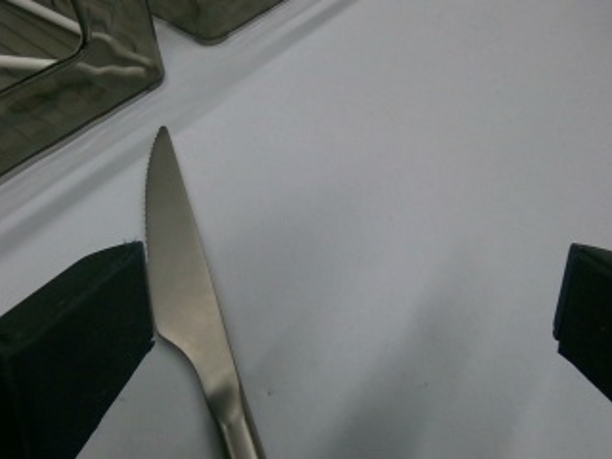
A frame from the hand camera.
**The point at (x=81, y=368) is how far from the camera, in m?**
Roughly 0.066 m from the viewpoint.

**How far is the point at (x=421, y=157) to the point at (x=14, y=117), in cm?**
Roughly 16.5 cm.

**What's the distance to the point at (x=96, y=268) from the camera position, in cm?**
7.8 cm or so.

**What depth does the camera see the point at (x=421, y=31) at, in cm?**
Roughly 24.3 cm from the viewpoint.

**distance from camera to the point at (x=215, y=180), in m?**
The depth is 0.174 m.

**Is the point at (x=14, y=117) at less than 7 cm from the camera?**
no

